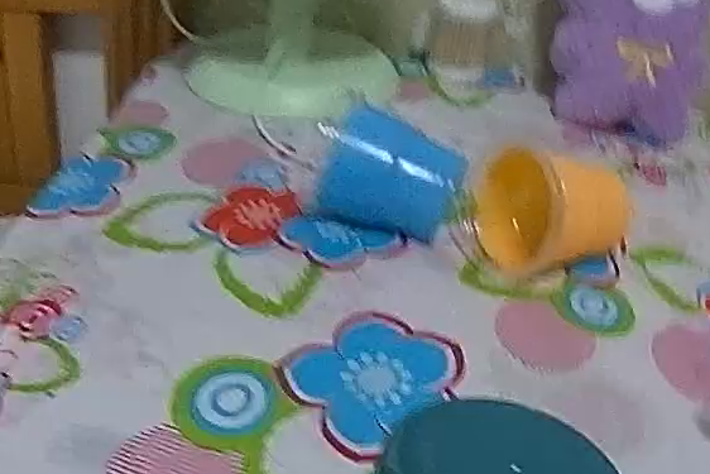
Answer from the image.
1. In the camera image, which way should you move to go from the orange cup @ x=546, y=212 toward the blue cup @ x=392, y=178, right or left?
Left.
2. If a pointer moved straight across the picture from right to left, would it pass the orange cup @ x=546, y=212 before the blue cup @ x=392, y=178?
Yes.
